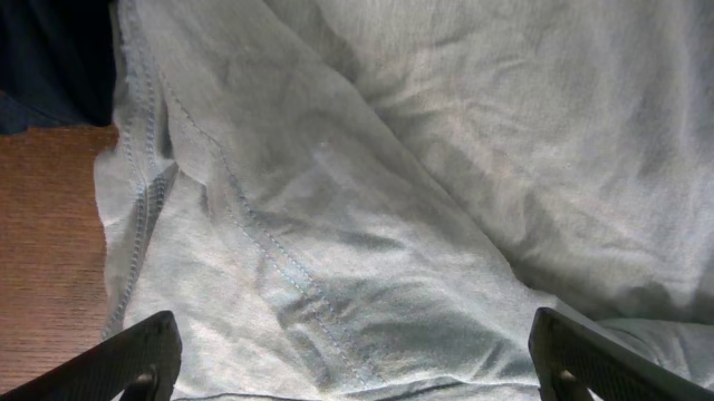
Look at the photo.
### How far is the point at (628, 160) away from the shirt near (424, 201)? A rough figure will do. Don't use digits.
seventy-seven millimetres

### How far is the point at (204, 355) to the point at (664, 272)? A rough figure will do. Don't use digits.
one hundred eighty-five millimetres

### Along the viewing direction, how far away is the shirt near (424, 201)? A rough figure will do. Don't use digits.
one hundred twenty-eight millimetres

### Distance from camera: which is greater, the point at (598, 129) or the point at (621, 365)?
the point at (598, 129)

